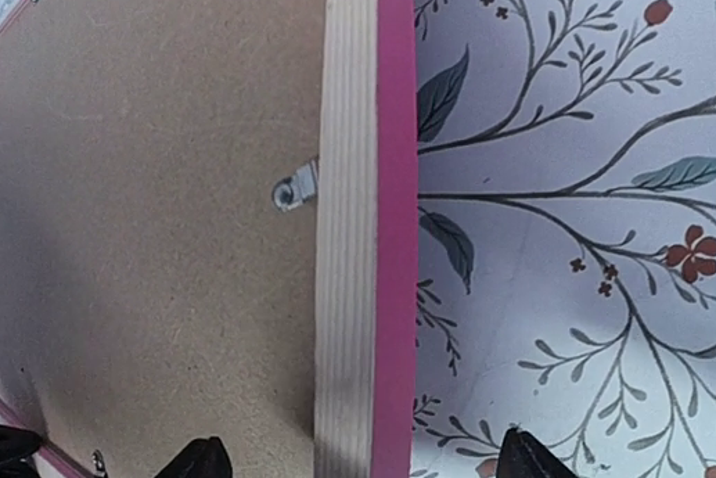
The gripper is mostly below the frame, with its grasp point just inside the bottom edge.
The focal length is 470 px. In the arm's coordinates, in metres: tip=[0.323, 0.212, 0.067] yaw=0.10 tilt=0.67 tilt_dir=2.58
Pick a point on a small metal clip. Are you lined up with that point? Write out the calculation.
Small metal clip: at (298, 189)
Going straight down, the gripper lands at: (360, 462)
Gap right in the picture ≈ -0.026 m
Gap up in the picture ≈ 0.059 m
Picture right, in the arm's axes = (cos(yaw), sin(yaw)) = (cos(0.10), sin(0.10)) = (0.995, 0.100)
Picture up, in the arm's axes = (-sin(yaw), cos(yaw)) = (-0.100, 0.995)
Move = gap right · picture right + gap up · picture up = -0.026 · (0.995, 0.100) + 0.059 · (-0.100, 0.995) = (-0.032, 0.056) m
New position = tip + move = (0.323, 0.212) + (-0.032, 0.056) = (0.291, 0.268) m
Distance to move = √((-0.032)² + 0.056²) = 0.064 m
Lined up (within 0.02 m)? 0.064 ≥ 0.02, so no
